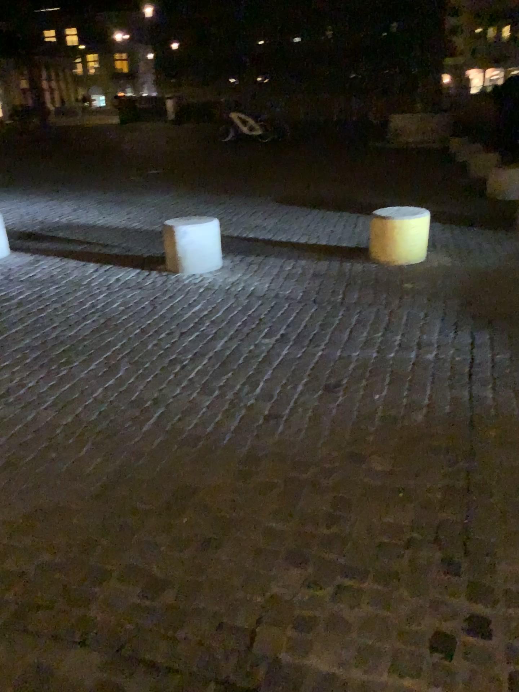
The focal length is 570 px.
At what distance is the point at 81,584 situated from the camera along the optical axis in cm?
183

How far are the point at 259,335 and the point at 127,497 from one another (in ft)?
5.50

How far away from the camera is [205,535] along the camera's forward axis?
2.01 metres

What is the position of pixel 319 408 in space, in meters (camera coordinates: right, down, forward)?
(0.29, 0.34, 2.78)

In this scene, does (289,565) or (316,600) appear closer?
(316,600)

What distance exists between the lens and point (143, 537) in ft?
6.57

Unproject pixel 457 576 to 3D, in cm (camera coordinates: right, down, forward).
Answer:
(62, 74, 180)

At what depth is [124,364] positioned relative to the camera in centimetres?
330

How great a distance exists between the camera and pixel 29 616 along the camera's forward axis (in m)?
1.73

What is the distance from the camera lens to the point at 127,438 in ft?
8.49

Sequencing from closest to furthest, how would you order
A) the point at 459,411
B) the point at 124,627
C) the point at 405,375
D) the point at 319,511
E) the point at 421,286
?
the point at 124,627 → the point at 319,511 → the point at 459,411 → the point at 405,375 → the point at 421,286

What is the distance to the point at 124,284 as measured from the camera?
4895 millimetres

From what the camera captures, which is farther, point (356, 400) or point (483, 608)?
point (356, 400)

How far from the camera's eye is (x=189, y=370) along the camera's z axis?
3211mm

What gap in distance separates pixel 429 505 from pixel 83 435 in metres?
1.52

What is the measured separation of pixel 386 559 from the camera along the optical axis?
73.7 inches

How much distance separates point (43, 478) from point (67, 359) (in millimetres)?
1180

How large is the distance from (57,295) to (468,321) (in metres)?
3.12

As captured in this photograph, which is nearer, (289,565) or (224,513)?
(289,565)

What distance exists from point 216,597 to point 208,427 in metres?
0.98

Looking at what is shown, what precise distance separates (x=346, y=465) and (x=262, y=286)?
8.44ft

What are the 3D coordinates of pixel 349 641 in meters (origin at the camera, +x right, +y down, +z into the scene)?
(0.25, 0.85, 1.61)

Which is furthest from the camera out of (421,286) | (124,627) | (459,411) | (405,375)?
(421,286)
